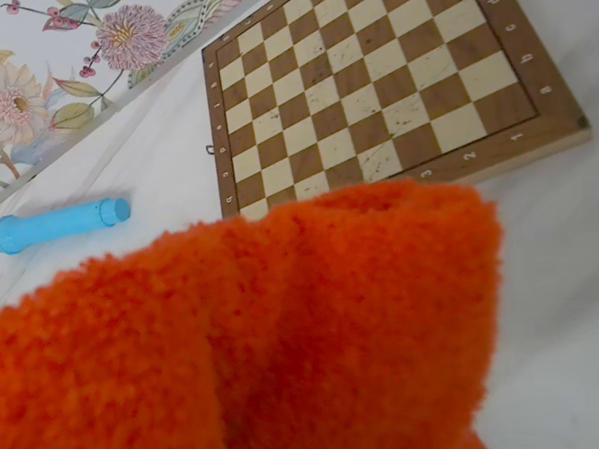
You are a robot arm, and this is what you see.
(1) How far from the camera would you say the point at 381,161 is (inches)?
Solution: From the viewpoint of this photo, the point at 381,161 is 15.2 inches away.
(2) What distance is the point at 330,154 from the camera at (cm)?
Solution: From where the picture was taken, the point at 330,154 is about 40.7 centimetres away.
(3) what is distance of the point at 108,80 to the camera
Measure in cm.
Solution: Relative to the camera, the point at 108,80 sits at a depth of 60.0 centimetres.
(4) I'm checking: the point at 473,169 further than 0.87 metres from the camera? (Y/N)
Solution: N
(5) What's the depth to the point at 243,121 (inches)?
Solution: Looking through the camera, the point at 243,121 is about 18.1 inches away.
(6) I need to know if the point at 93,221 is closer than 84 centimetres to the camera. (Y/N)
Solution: Y
